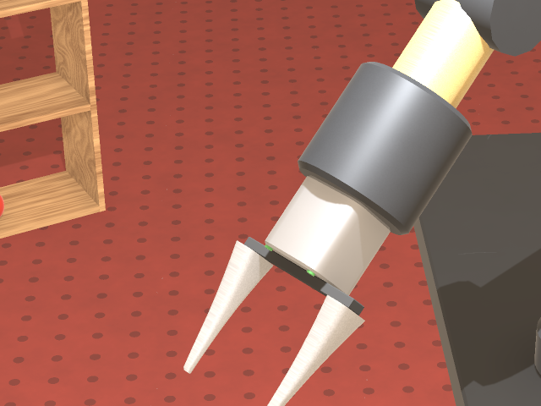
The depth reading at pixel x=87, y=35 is 2.5 m.
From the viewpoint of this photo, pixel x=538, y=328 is 1.1 m away.
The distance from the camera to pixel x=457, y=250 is 1.2 m.
